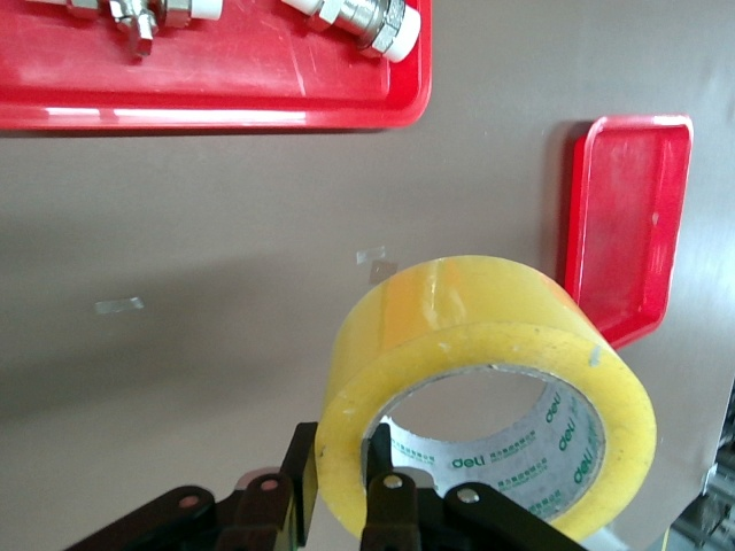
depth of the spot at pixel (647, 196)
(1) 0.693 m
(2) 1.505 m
1

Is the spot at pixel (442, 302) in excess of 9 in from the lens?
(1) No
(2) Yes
1

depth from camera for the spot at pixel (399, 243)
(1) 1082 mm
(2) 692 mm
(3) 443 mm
3

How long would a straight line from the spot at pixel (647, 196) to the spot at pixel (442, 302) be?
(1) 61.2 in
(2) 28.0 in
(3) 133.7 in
2

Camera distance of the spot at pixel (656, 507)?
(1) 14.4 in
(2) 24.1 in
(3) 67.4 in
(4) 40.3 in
4

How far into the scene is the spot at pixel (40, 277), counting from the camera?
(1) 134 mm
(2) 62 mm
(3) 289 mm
3

